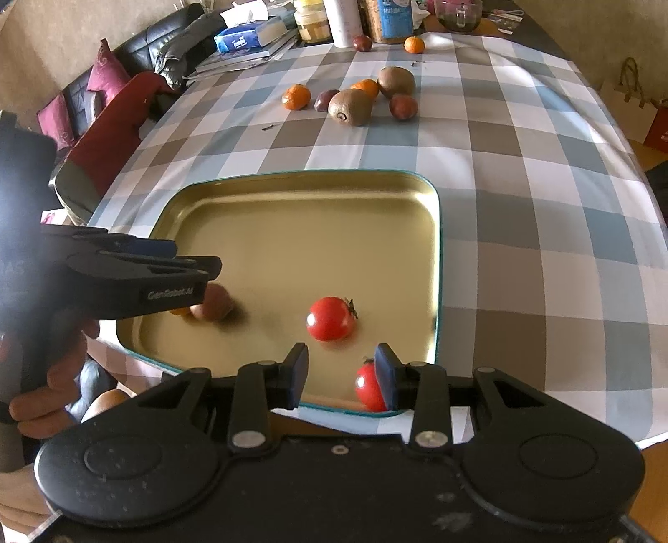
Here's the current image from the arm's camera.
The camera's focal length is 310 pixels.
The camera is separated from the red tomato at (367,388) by 7.9 in.
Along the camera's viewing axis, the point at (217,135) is 17.3 in out.
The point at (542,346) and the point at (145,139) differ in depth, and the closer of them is the point at (542,346).
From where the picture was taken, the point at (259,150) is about 15.4 in away.
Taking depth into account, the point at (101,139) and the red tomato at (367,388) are 28.9 in apart.
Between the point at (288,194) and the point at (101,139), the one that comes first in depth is the point at (288,194).
